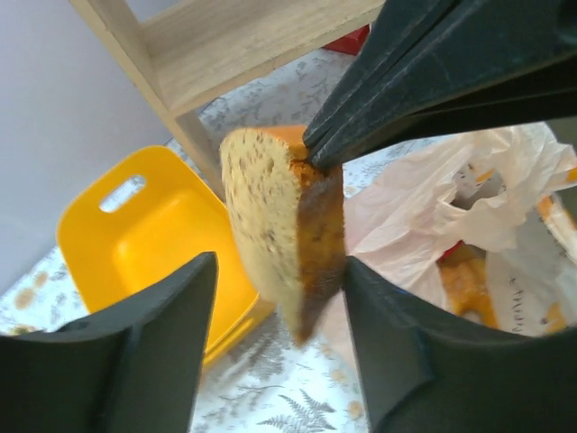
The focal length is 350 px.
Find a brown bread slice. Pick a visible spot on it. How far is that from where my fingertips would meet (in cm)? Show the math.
Where the fingertips would meet: at (278, 262), depth ≈ 14.9 cm
Brown bread slice: at (283, 203), depth ≈ 12.3 cm
Forward = object depth − fingertip depth = 12.3 − 14.9 = -2.6 cm
Right of the fingertips ≈ 0.2 cm
Down from the fingertips ≈ -2.4 cm
Total distance = √(forward² + right² + down²) = √((-2.6)² + 0.2² + (-2.4)²) = 3.5 cm
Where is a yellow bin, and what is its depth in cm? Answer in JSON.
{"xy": [121, 250], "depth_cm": 59.1}
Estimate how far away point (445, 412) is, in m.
0.06
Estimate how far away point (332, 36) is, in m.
0.41
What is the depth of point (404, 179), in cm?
34.2
